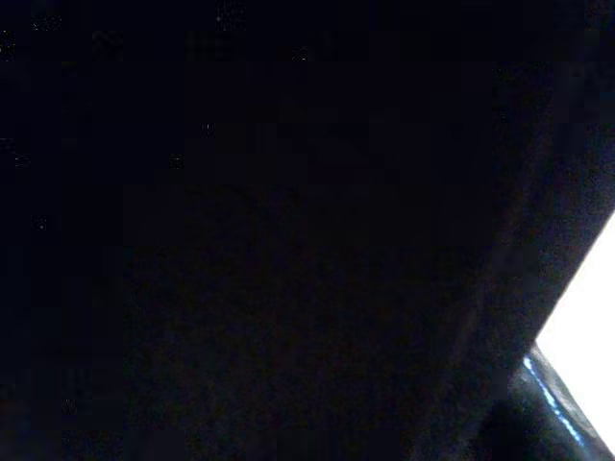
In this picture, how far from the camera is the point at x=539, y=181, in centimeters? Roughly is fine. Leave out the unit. 6
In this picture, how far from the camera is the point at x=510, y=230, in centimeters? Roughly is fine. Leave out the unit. 7
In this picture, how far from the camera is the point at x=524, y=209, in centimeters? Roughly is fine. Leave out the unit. 6
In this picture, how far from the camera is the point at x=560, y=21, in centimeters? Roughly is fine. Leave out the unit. 7
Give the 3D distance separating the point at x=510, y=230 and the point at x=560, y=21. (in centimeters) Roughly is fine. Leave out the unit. 4
